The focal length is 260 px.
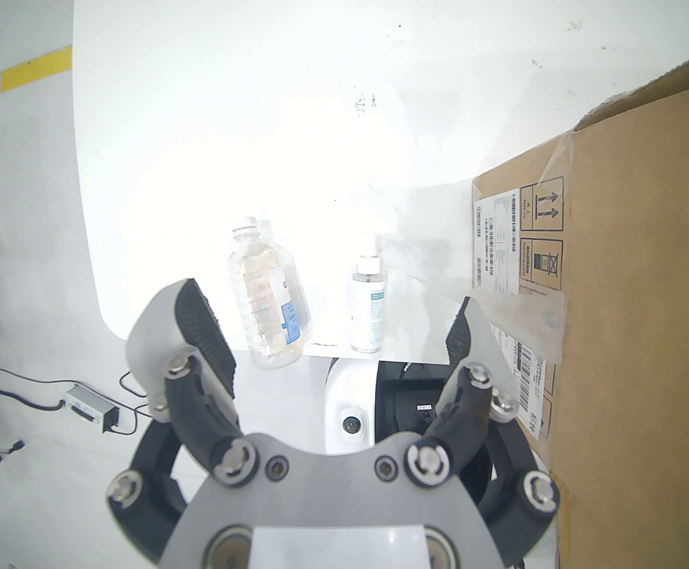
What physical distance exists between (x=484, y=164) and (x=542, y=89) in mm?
102

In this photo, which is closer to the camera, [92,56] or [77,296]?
[92,56]

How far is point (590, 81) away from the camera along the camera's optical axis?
0.827 feet

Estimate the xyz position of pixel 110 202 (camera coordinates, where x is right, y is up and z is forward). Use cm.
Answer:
(-33.1, 12.5, 36.2)

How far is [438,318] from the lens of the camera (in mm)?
328

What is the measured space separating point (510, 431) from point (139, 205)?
18.25 inches

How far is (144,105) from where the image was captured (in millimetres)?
324

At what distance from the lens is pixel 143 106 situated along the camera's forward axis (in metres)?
0.32

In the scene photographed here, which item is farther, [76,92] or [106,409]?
[106,409]

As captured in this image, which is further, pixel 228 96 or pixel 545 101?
pixel 228 96

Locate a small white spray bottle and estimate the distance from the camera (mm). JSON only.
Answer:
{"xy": [368, 302], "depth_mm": 299}

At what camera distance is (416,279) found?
0.32 metres

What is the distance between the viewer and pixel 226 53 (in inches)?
11.65

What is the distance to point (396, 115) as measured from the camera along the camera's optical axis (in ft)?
0.94

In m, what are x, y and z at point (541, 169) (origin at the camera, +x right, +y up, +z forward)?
(0.130, 0.075, 0.155)

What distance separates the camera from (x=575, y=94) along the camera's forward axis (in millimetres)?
257

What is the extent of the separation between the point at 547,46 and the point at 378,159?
0.22m

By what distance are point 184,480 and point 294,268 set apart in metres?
1.59

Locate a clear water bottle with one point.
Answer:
(266, 302)
